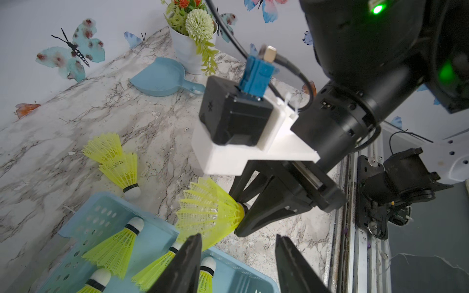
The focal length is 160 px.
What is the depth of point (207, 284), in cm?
25.8
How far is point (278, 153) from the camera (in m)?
0.11
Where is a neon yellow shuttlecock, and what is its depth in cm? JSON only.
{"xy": [103, 148], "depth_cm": 31.1}
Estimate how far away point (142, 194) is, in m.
0.33
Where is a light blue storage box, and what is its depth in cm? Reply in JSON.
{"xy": [105, 214], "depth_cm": 25.2}
